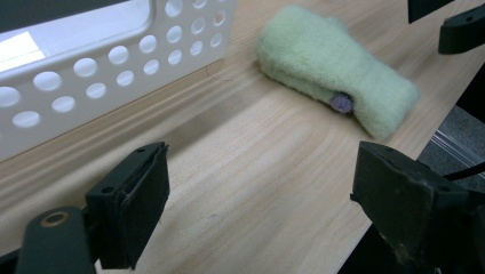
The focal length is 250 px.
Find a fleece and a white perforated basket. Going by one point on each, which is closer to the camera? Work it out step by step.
Fleece: pixel (312, 58), depth ~ 15.7 cm
White perforated basket: pixel (63, 89), depth ~ 10.6 cm
Depths: 10.6 < 15.7
Answer: white perforated basket
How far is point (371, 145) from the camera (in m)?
0.09
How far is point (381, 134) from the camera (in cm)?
15.7
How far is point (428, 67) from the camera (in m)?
0.22
